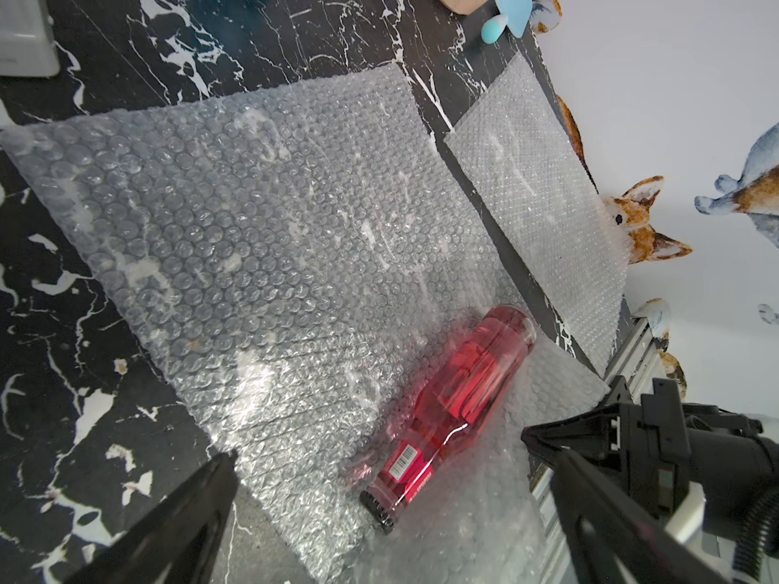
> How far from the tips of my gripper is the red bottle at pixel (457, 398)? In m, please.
0.169 m.
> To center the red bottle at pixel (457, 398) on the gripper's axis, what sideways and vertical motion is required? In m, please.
0.047 m right; 0.101 m down.
